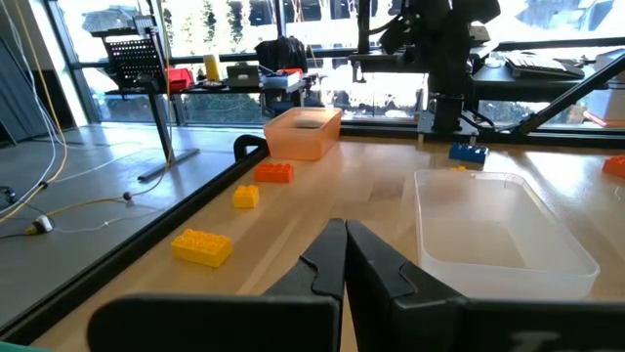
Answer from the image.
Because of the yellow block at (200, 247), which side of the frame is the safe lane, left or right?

right

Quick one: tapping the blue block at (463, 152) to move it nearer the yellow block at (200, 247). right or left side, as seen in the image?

right

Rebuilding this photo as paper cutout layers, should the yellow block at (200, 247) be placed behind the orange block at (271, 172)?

no

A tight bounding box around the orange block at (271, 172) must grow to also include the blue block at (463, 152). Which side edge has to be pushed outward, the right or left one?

right

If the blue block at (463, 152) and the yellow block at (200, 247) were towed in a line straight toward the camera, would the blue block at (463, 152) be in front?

no

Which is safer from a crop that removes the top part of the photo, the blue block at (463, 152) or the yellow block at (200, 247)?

the yellow block

